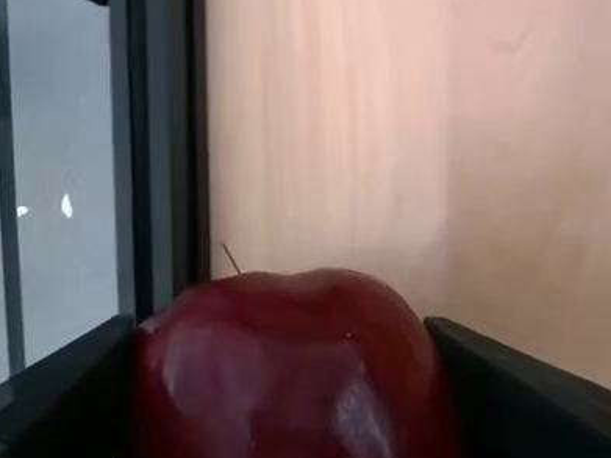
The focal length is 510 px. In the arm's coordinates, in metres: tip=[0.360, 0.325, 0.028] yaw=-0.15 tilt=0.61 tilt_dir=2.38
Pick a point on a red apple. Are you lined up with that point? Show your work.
Red apple: pixel (282, 399)
Going straight down, the gripper lands at: (286, 343)
Error right in the image ≈ 0.014 m
Error up in the image ≈ -0.001 m
Image right, in the arm's axes = (cos(yaw), sin(yaw)) = (cos(-0.15), sin(-0.15)) = (0.989, -0.149)
Image up, in the arm's axes = (-sin(yaw), cos(yaw)) = (0.149, 0.989)
Move = error right * image right + error up * image up = 0.014 * (0.989, -0.149) + (-0.001) * (0.149, 0.989) = (0.014, -0.003) m
New position = tip + move = (0.360, 0.325) + (0.014, -0.003) = (0.374, 0.322) m
Length of the move = sqrt(0.014^2 + (-0.003)^2) = 0.014 m
Lined up (within 0.02 m)? 0.014 < 0.02, so yes
